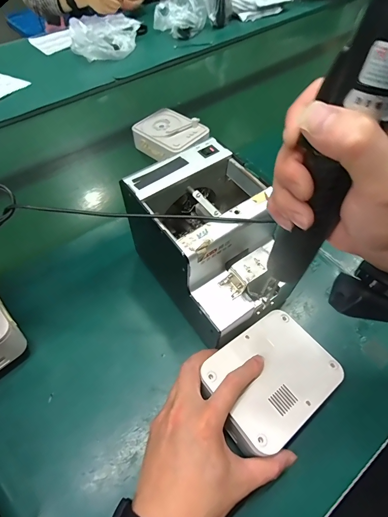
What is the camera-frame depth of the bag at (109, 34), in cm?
84.7
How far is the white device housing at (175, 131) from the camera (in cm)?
58.7
